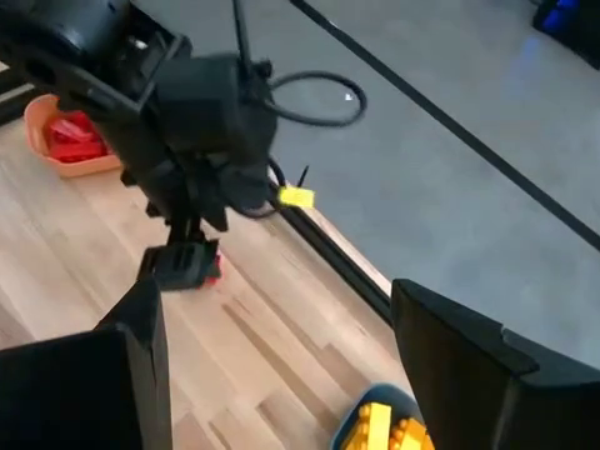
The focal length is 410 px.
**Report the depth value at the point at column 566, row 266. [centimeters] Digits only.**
167.8

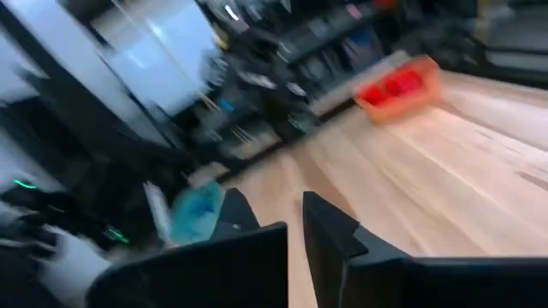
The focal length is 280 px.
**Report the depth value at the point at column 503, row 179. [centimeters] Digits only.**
31.7

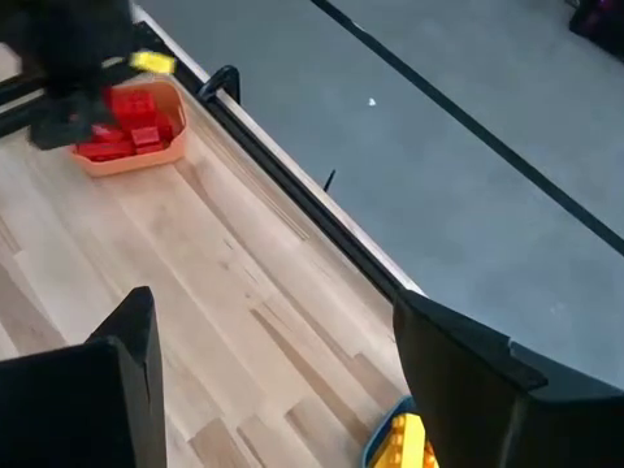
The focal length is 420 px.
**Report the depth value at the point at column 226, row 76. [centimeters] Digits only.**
61.8

